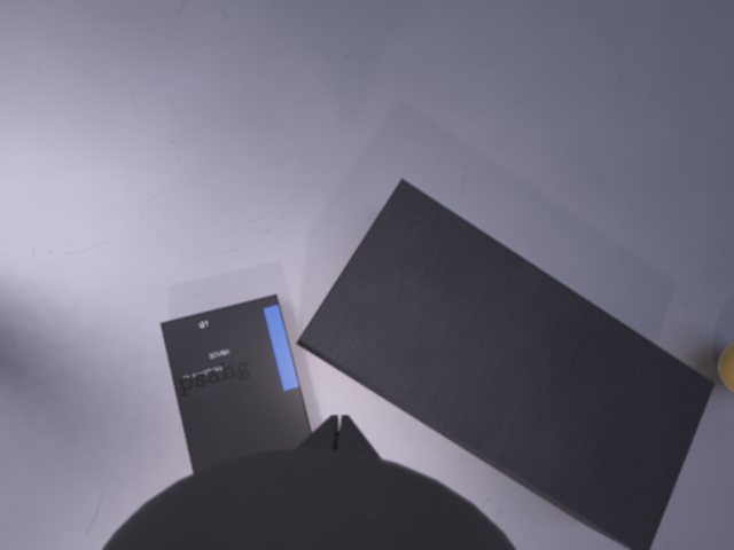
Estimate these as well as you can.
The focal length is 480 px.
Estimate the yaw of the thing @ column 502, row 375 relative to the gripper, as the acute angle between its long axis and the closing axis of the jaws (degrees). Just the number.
32
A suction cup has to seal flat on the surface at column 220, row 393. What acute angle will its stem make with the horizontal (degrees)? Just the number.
90
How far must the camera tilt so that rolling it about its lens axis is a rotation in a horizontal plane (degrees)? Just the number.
14
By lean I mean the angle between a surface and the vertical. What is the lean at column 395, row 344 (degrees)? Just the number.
90
